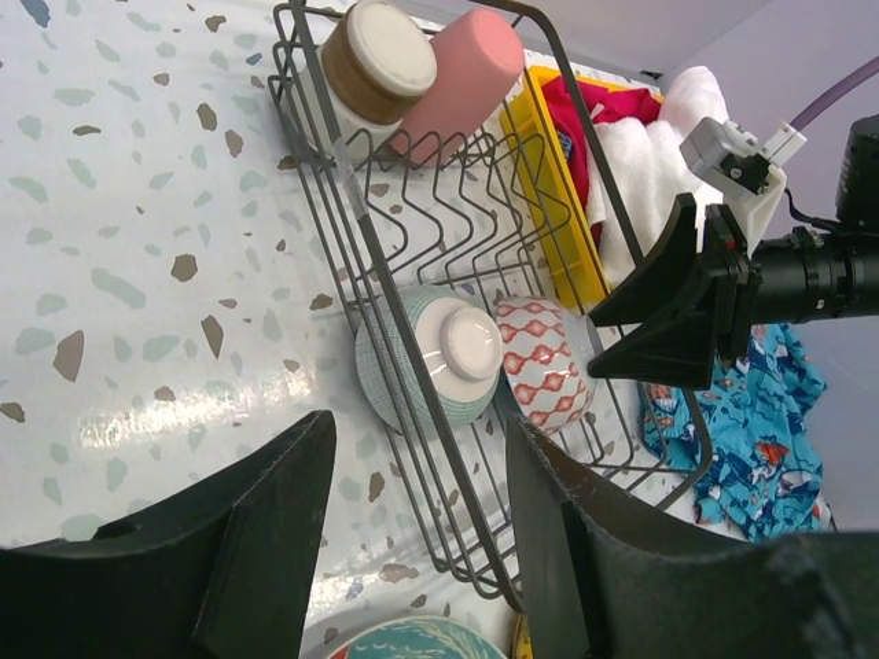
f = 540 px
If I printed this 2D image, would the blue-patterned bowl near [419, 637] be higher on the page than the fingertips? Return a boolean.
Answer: False
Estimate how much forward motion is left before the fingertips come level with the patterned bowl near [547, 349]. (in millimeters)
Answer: Approx. 168 millimeters
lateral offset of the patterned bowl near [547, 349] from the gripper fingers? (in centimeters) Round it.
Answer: 8 centimeters to the right
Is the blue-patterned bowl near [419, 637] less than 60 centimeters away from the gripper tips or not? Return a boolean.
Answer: True
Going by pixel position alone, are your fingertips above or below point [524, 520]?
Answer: Above
